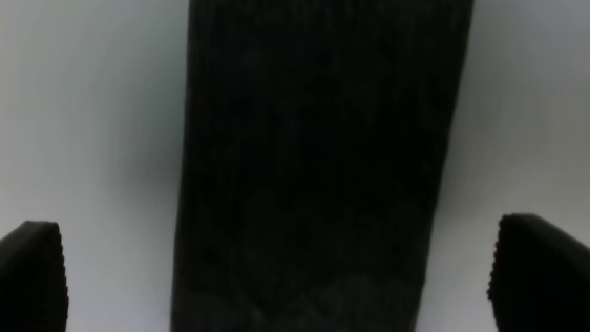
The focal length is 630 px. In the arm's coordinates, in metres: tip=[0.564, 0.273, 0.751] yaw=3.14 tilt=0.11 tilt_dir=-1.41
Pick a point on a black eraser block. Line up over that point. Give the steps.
Black eraser block: pixel (324, 111)
Spot straight below the gripper: (278, 233)
Offset right in the image ≈ 0.009 m
Offset up in the image ≈ 0.025 m
Image right, in the arm's axes = (cos(yaw), sin(yaw)) = (cos(3.14), sin(3.14)) = (-1.000, 0.002)
Image up, in the arm's axes = (-sin(yaw), cos(yaw)) = (-0.002, -1.000)
Move = offset right × image right + offset up × image up = 0.009 × (-1.000, 0.002) + 0.025 × (-0.002, -1.000) = (-0.009, -0.025) m
Goal = tip + move = (0.564, 0.273) + (-0.009, -0.025) = (0.555, 0.248) m
Length of the move = √((-0.009)² + (-0.025)²) = 0.027 m
Already lined up (within 0.02 m)? 0.027 ≥ 0.02, so no
